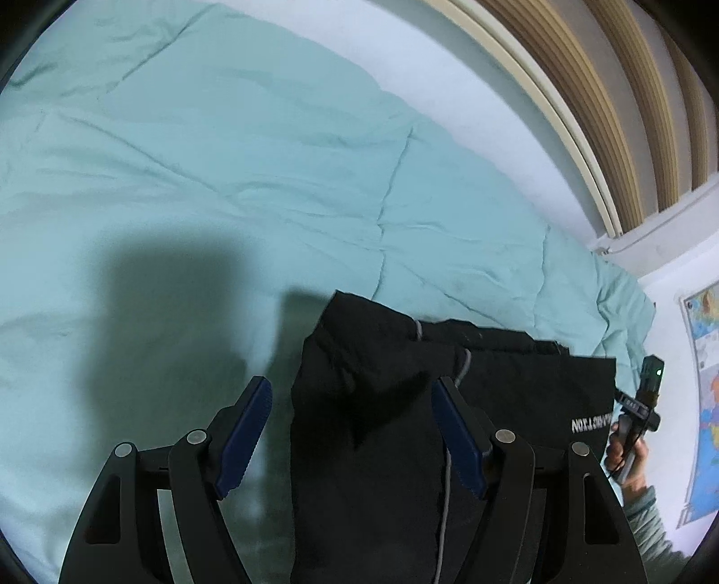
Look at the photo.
The distance from the camera to point column 401, row 285 is 29.8 cm.
The range from the camera to point column 150, row 205 is 13.6 cm.
Measured in 3D, the distance from the teal quilt seen at column 224, row 179 to point column 245, row 144 is 4.4 cm.
As far as I can tell, the teal quilt seen at column 224, row 179 is 17.6 cm from the camera.
